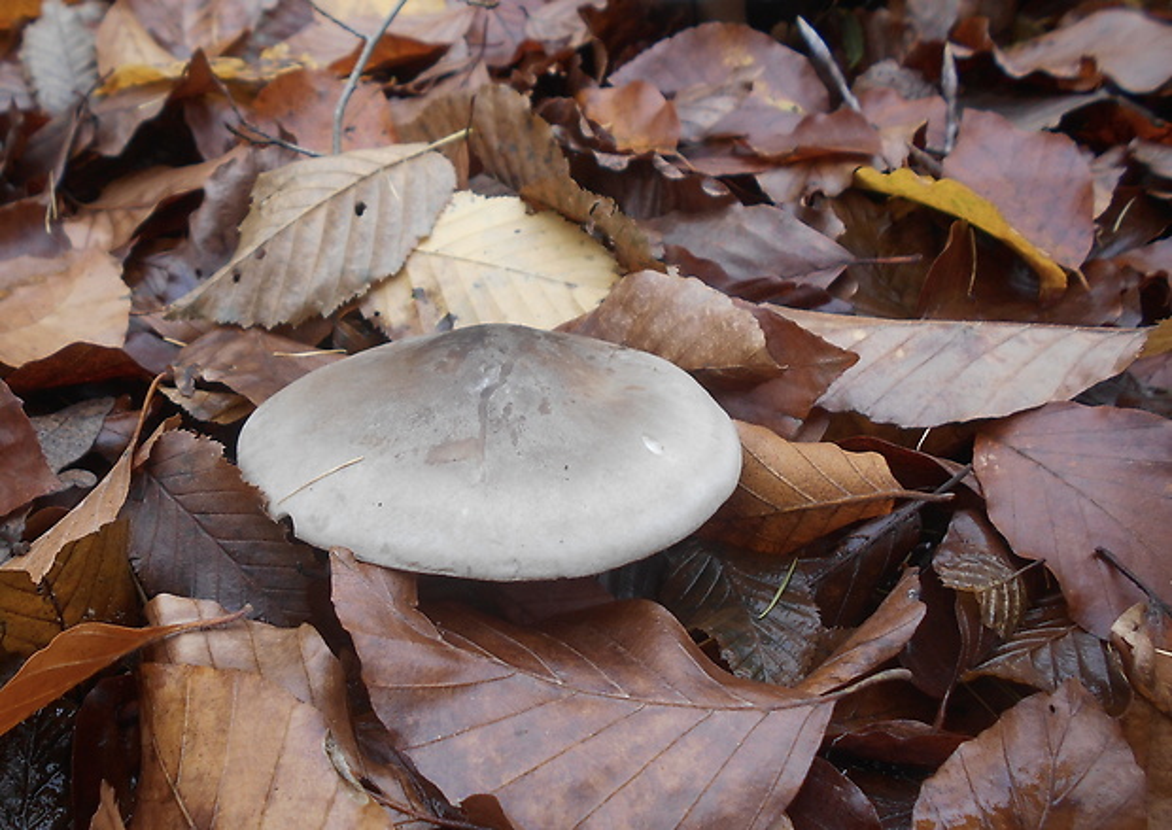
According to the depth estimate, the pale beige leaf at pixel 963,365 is two hundred fifty-nine millimetres from the camera.
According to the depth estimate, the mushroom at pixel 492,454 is two hundred thirteen millimetres from the camera.
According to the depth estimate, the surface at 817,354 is two hundred fifty-one millimetres from the camera.
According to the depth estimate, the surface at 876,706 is two hundred nineteen millimetres from the camera.
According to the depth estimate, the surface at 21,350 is two hundred fifty-five millimetres from the camera.
